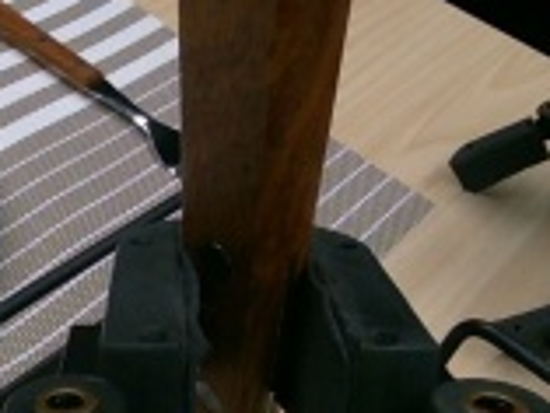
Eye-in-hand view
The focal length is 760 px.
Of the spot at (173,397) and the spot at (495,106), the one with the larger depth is the spot at (495,106).
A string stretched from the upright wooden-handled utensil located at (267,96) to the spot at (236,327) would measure 0.033 m.
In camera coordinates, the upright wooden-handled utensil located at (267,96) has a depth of 0.075 m.
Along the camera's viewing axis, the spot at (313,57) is 0.074 m out.
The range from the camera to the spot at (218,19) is 0.075 m.
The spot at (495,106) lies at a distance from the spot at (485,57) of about 0.042 m.
